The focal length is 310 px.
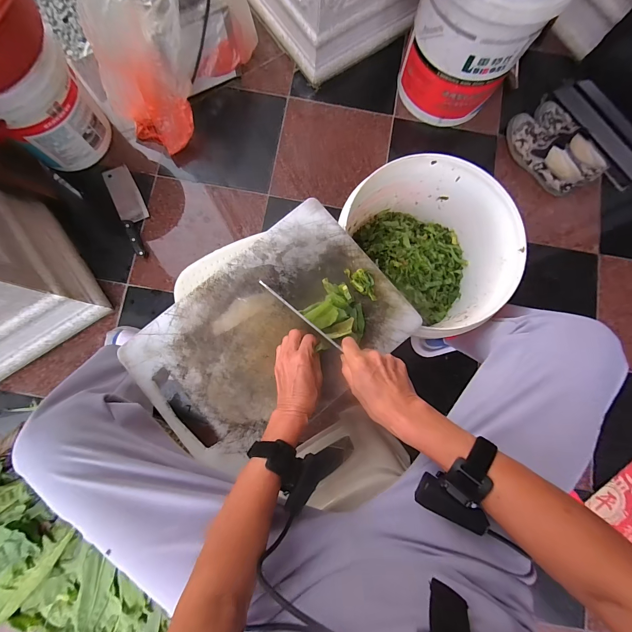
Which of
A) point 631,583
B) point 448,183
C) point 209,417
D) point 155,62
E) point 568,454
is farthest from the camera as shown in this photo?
point 155,62

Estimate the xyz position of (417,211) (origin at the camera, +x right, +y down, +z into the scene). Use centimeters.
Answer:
(23.2, -24.0, 71.4)

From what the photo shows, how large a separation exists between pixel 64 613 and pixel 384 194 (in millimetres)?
1055

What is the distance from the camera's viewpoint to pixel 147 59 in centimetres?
69.7

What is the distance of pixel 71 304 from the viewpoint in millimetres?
697

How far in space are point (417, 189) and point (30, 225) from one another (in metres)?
0.876

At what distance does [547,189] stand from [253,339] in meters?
0.911

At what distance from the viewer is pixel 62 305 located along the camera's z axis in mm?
685

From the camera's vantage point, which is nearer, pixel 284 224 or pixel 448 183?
pixel 284 224

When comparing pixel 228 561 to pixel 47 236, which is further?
pixel 47 236

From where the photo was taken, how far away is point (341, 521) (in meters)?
0.400

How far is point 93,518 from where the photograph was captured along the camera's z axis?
1.063 feet

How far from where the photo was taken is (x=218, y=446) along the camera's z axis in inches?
18.55

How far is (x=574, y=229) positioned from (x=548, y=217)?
7.5 cm

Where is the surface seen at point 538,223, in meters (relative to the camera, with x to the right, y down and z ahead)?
(0.629, -0.262, 0.886)

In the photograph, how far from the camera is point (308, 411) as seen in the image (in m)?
0.406

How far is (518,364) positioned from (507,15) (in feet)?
2.120

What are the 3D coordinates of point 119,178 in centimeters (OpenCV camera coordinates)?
(-53.0, -37.1, 83.7)

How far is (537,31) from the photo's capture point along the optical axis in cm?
64.5

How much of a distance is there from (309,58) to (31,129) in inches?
26.85

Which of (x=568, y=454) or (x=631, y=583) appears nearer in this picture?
(x=631, y=583)

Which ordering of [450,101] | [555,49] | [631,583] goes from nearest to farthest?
[631,583]
[450,101]
[555,49]

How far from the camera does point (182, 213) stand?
82.6 centimetres
